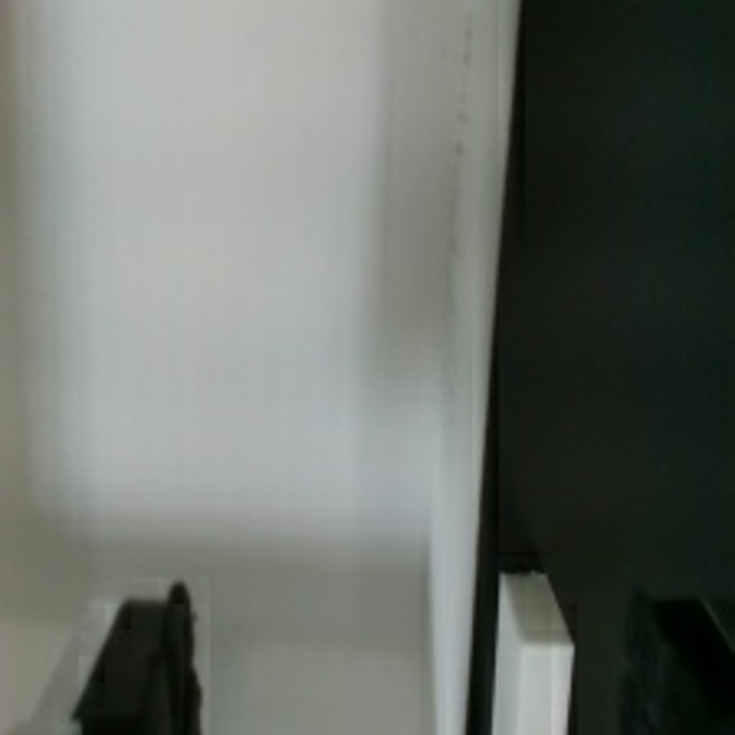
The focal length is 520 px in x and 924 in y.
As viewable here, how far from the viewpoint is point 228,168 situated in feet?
0.657

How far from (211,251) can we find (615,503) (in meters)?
0.181

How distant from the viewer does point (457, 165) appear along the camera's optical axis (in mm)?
203

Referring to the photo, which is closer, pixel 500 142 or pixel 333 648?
pixel 500 142

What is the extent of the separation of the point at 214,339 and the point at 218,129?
0.047 meters

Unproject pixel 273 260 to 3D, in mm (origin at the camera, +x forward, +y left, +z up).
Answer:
(206, 39, 23)

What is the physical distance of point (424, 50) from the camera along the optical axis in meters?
0.196

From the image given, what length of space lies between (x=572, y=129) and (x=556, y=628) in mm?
111

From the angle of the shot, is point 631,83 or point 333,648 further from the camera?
point 333,648

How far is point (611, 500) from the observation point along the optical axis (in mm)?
227

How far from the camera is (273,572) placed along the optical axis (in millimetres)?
228

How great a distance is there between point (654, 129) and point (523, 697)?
135 millimetres

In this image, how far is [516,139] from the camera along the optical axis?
202 millimetres

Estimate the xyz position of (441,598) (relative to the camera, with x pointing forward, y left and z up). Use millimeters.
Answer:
(232, -31, -60)

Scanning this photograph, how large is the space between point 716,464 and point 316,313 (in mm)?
177

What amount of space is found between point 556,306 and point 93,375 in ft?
0.620

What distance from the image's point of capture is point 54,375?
0.691 feet

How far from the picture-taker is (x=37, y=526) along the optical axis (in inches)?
8.68

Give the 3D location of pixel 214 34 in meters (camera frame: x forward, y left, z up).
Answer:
(0.192, 0.058, 0.068)

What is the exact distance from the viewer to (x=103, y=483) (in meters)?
0.219
